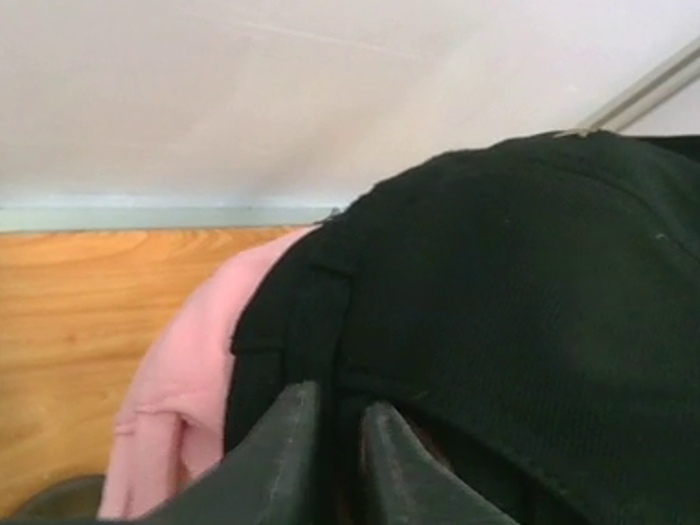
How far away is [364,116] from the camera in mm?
687

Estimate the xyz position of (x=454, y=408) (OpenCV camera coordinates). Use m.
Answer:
(0.021, 0.030, 0.146)

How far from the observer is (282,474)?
0.311 feet

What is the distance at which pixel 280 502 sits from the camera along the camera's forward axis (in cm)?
8.5

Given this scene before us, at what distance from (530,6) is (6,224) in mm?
472

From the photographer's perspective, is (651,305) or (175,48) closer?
(651,305)

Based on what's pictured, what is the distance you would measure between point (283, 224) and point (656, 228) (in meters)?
0.639

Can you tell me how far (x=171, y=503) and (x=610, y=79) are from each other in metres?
0.806

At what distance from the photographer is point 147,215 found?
26.74 inches

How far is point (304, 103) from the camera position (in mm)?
631

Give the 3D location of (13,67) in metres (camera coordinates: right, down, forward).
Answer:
(-0.218, -0.126, 0.469)

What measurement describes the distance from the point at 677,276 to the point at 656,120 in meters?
0.754

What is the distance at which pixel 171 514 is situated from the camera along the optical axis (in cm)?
8.1

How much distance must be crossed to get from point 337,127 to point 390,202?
0.521 m

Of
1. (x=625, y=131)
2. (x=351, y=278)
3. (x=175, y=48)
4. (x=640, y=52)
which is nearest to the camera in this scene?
(x=351, y=278)

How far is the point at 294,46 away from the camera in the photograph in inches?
21.79

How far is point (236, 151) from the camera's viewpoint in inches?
26.07

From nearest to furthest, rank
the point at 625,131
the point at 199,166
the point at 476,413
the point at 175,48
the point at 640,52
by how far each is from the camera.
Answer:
the point at 476,413, the point at 175,48, the point at 199,166, the point at 640,52, the point at 625,131

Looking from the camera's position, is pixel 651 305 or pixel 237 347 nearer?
pixel 651 305

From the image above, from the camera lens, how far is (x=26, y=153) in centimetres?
55.4

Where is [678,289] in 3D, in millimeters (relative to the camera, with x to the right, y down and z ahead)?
(69, 6, 150)

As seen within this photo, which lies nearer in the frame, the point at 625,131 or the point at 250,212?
the point at 250,212

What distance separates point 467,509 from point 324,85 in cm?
56.1
